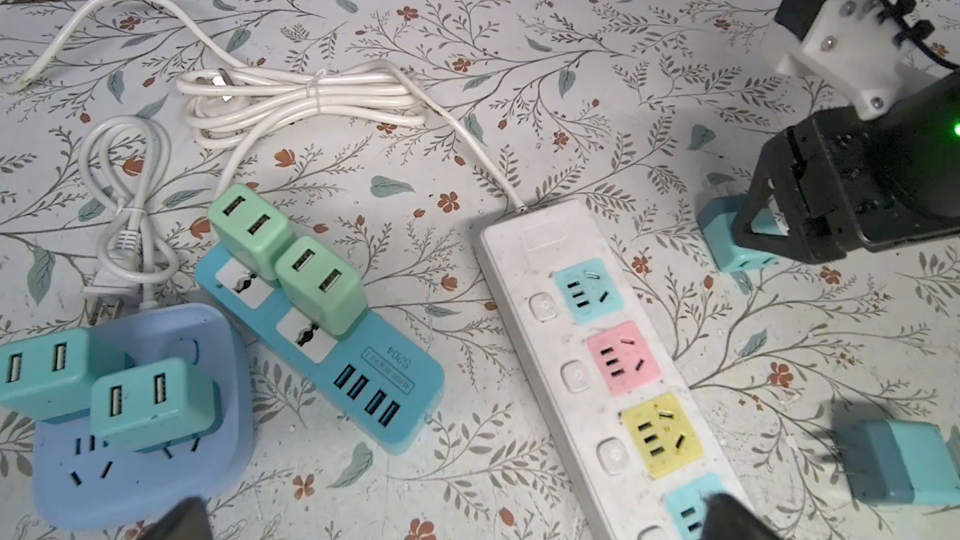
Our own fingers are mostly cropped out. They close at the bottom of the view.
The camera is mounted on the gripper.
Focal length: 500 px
- What forward distance along the approach axis separates the fingertips from the pale blue socket block @ x=146, y=471?
A: 0.11 m B: 0.17 m C: 0.07 m D: 0.05 m
- A
- Along the gripper's forward direction, how far do the fingertips have left to the blue strip @ x=360, y=382?
A: 0.15 m B: 0.24 m
- A
- Operator check: the blue strip @ x=360, y=382 left or right of TCP?
A: left B: right
- A
